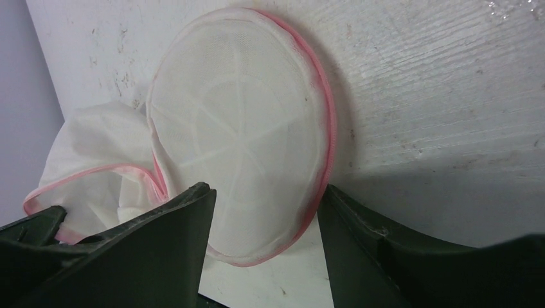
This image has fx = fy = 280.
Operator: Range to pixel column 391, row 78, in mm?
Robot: 115 mm.
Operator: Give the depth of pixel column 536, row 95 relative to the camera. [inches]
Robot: 3.4 in.
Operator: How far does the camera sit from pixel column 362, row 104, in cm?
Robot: 12.6 cm.
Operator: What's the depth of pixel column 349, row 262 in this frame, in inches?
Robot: 3.7 in.
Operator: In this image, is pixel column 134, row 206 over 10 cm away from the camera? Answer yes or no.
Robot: Yes.
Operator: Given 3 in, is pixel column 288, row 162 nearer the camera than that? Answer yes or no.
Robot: No.
